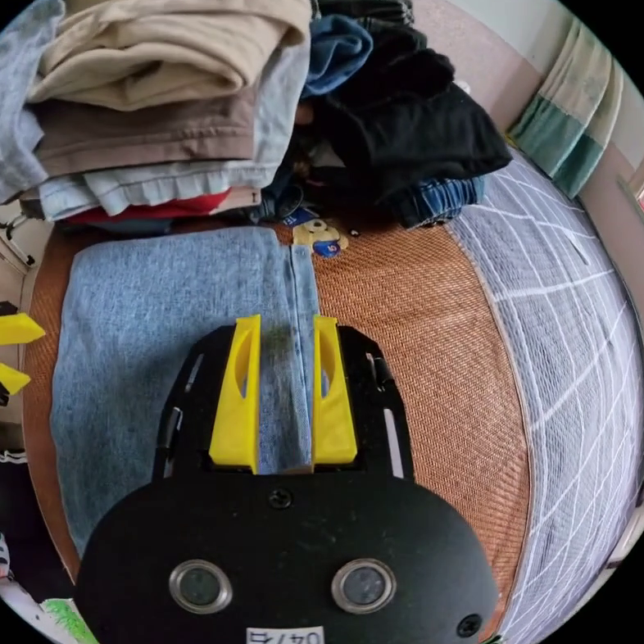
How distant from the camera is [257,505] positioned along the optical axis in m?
0.042

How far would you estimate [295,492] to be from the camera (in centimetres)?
4.6

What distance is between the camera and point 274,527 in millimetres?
38

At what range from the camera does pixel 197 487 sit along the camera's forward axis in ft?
0.141

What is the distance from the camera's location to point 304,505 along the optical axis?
0.143ft

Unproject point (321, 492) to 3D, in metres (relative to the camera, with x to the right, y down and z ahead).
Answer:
(0.001, 0.041, 0.047)

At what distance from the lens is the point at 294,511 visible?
0.138 feet

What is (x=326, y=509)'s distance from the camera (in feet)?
0.142

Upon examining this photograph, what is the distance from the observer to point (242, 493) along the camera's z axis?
44 millimetres

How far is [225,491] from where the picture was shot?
0.044m
